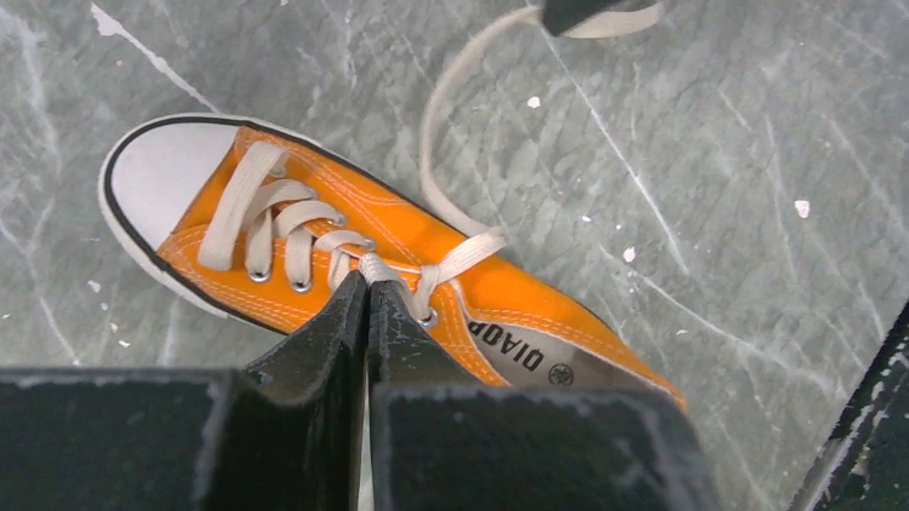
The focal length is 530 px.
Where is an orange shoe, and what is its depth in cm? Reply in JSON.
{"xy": [243, 213], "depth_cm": 19.5}
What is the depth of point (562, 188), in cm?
27.4
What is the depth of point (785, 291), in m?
0.274
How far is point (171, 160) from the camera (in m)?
0.214
